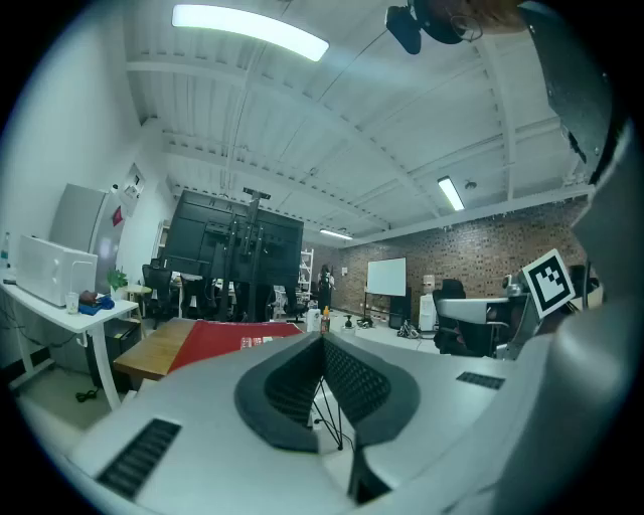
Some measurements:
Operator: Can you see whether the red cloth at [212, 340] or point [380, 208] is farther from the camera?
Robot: Point [380, 208].
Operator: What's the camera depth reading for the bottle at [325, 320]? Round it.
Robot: 88cm.
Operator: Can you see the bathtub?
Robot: Nope.
